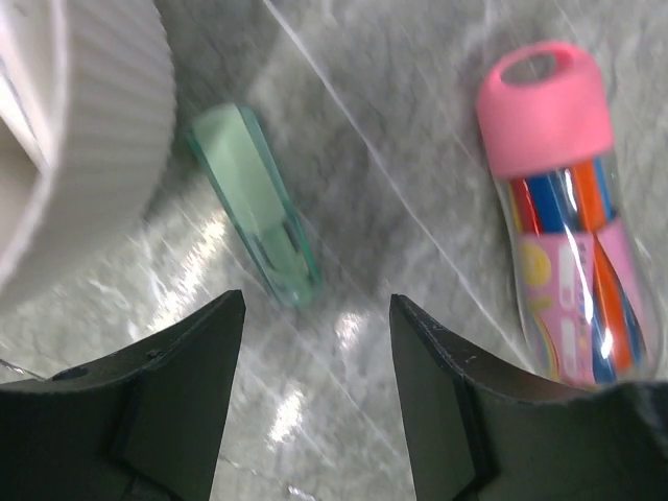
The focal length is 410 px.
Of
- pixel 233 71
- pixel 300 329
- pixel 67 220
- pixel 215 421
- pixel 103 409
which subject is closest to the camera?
pixel 103 409

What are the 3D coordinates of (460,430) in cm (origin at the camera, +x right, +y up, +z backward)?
(2.1, -2.9, -6.7)

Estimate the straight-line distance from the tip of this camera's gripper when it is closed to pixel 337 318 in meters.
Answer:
0.041

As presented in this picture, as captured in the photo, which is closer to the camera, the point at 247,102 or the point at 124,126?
the point at 124,126

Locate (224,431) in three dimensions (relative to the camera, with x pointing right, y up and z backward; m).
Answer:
(-0.052, -0.086, -0.195)

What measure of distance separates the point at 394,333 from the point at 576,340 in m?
0.074

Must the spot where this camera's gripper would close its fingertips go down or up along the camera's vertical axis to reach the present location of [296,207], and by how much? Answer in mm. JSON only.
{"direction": "up", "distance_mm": 37}

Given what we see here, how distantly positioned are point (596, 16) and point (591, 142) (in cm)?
7.1

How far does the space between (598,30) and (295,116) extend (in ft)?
0.432

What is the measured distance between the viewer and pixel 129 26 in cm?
9.5

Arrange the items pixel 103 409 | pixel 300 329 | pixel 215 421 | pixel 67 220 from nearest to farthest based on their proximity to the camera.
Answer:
pixel 103 409 → pixel 67 220 → pixel 215 421 → pixel 300 329

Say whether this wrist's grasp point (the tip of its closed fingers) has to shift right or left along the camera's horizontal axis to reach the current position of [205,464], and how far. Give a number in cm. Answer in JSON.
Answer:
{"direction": "left", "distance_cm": 2.8}

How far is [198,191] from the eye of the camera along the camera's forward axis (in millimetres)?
170

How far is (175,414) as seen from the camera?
8.7 centimetres

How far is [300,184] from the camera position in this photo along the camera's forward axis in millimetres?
173

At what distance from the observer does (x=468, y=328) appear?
7.62 inches

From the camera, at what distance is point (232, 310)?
0.133 m

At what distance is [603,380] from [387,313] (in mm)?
89

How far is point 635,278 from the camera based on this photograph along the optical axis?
0.150 m

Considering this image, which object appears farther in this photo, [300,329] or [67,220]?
[300,329]

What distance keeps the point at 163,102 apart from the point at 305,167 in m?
0.065

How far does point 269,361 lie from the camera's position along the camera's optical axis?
0.189 m

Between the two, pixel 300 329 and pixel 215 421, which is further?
pixel 300 329

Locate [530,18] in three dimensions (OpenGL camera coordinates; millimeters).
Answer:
(81, 96, -166)

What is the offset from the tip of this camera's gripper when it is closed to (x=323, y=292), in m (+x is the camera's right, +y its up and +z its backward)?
(0.002, 0.000, -0.035)

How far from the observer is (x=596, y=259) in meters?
0.146

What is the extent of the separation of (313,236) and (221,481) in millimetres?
131
